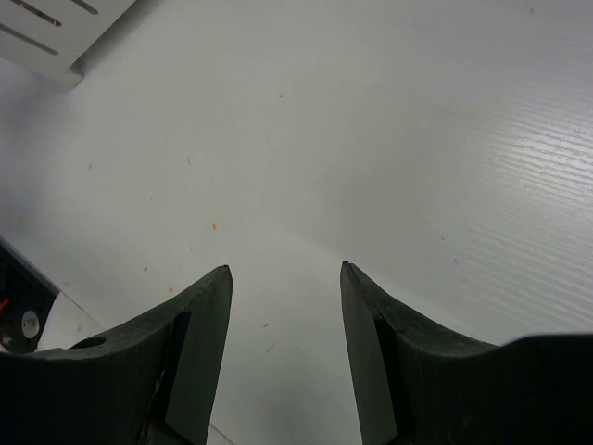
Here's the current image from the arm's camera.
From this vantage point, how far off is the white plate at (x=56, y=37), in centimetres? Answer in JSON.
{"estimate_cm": 34.0}
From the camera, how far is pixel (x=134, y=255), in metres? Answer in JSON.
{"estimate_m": 0.339}
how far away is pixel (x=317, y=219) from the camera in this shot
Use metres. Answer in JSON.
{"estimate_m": 0.264}
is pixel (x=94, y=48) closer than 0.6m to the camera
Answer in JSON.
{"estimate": true}
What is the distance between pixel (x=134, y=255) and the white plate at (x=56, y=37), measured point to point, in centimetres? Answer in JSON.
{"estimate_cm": 21.8}
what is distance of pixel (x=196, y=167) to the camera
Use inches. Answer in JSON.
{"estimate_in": 12.4}
